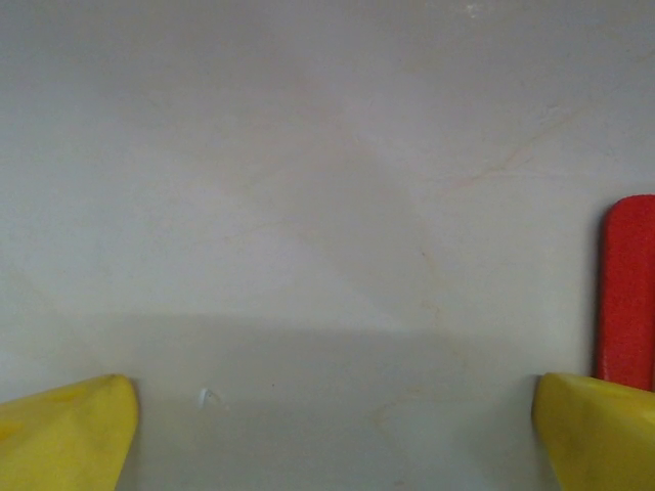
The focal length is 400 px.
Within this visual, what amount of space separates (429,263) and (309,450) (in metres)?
0.053

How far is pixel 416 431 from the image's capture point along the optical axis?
0.312 ft

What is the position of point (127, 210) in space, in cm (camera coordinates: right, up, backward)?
(-4.6, 0.8, -9.2)

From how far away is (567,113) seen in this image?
0.087 m

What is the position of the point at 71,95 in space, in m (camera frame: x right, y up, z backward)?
(-0.058, 0.034, -0.091)

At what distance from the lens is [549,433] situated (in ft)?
0.294

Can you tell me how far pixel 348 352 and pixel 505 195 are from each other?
0.050m

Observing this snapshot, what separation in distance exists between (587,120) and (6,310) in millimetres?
141

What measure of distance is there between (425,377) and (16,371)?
0.099 meters

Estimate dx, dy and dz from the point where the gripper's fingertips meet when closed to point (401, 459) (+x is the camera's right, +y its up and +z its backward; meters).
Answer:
(0.016, -0.017, -0.002)

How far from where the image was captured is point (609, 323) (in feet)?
0.291

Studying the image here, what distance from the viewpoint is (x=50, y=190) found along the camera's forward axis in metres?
0.093

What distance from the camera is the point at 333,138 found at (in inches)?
3.53

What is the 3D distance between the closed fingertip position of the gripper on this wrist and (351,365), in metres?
0.008

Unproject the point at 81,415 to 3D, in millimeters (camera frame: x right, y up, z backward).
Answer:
(-47, -33, -76)

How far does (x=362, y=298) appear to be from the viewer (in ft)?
0.304

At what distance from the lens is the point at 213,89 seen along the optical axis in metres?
0.089

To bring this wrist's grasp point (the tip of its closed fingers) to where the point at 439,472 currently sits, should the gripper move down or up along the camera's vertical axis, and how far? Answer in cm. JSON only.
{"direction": "down", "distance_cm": 2.0}

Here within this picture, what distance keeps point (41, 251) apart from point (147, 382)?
40mm

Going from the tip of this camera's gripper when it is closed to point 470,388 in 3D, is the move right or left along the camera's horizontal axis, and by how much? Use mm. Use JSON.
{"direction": "right", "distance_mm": 32}

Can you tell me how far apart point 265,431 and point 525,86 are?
0.325 feet

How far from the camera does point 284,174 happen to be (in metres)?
0.091
